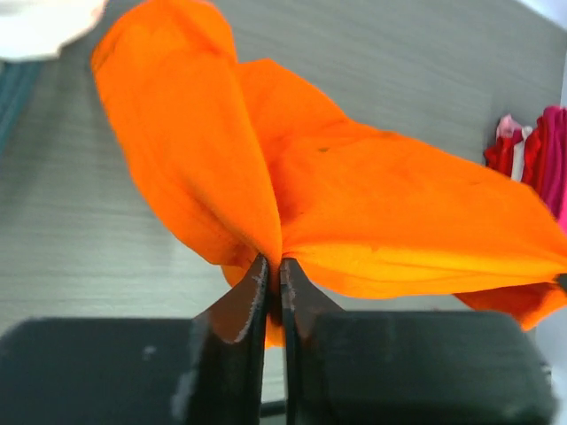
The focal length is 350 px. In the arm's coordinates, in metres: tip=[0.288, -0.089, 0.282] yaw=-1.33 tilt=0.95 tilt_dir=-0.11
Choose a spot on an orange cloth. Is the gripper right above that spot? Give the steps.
Orange cloth: at (243, 195)
Where the gripper would land: (172, 228)
Error right in the picture ≈ -0.004 m
Error up in the picture ≈ 0.028 m
Picture right, in the arm's axes = (cos(yaw), sin(yaw)) = (cos(-1.33), sin(-1.33)) = (0.238, -0.971)
Picture up, in the arm's axes = (-sin(yaw), cos(yaw)) = (0.971, 0.238)
Move = error right × picture right + error up × picture up = -0.004 × (0.238, -0.971) + 0.028 × (0.971, 0.238) = (0.026, 0.011) m
New position = tip + move = (0.288, -0.089) + (0.026, 0.011) = (0.314, -0.078) m
Length of the move = √(0.026² + 0.011²) = 0.028 m
Lined up (within 0.02 m)? 0.028 ≥ 0.02, so no
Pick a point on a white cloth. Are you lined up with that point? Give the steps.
White cloth: at (36, 27)
Where the gripper would land: (172, 228)
Error right in the picture ≈ -0.111 m
Error up in the picture ≈ 0.150 m
Picture right, in the arm's axes = (cos(yaw), sin(yaw)) = (cos(-1.33), sin(-1.33)) = (0.238, -0.971)
Picture up, in the arm's axes = (-sin(yaw), cos(yaw)) = (0.971, 0.238)
Move = error right × picture right + error up × picture up = -0.111 × (0.238, -0.971) + 0.150 × (0.971, 0.238) = (0.119, 0.143) m
New position = tip + move = (0.288, -0.089) + (0.119, 0.143) = (0.407, 0.054) m
Length of the move = √(0.119² + 0.143²) = 0.186 m
Lined up (within 0.02 m)? 0.186 ≥ 0.02, so no
